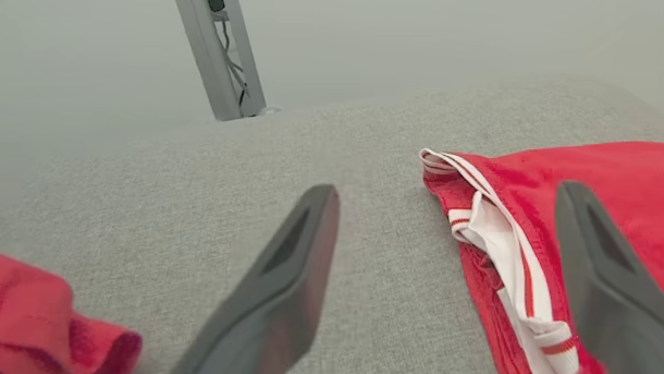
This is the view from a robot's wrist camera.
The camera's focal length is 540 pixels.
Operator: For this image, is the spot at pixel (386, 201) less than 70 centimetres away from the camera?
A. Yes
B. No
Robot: A. Yes
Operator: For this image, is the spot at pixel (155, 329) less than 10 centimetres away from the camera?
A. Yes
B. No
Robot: B. No
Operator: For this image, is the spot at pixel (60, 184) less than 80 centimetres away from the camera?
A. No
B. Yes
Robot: B. Yes
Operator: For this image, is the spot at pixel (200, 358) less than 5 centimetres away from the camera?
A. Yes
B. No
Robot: B. No
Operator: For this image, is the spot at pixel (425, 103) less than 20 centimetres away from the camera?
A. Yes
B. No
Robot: B. No
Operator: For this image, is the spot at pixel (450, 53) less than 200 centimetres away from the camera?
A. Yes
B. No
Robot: A. Yes
